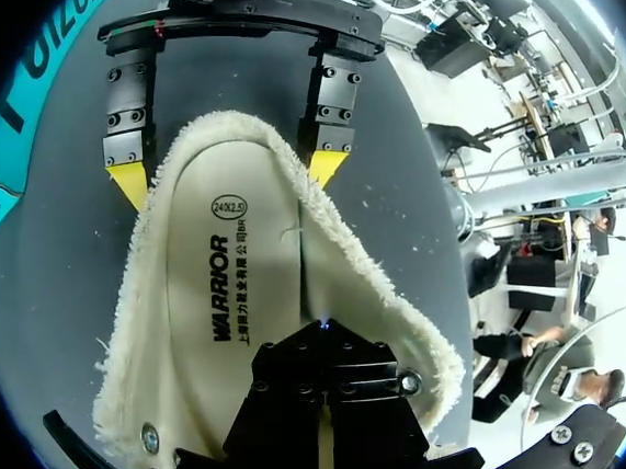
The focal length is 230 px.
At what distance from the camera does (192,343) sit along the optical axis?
91 millimetres

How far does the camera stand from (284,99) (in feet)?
0.492

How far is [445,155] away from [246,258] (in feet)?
3.293

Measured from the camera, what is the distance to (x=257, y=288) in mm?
105

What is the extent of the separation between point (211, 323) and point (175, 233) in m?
0.045

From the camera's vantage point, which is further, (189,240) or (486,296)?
(486,296)

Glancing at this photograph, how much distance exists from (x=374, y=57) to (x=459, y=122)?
2074mm

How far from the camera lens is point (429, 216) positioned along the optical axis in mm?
191

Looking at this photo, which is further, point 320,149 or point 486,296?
point 486,296

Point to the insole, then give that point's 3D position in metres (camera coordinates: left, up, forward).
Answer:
(229, 300), at (0.039, -0.031, 0.100)

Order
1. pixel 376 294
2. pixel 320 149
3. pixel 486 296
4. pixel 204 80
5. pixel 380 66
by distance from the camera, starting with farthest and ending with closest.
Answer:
pixel 486 296 → pixel 380 66 → pixel 204 80 → pixel 320 149 → pixel 376 294

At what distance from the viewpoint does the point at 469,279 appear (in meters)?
0.813

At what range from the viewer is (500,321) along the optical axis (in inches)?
57.34

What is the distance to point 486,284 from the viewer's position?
72.0 centimetres

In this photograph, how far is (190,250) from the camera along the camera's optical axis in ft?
0.314

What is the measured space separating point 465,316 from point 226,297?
240mm

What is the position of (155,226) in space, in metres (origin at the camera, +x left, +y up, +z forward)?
(0.061, 0.004, 0.074)

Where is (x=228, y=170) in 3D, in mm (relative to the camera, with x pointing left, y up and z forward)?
(40, 30, 101)
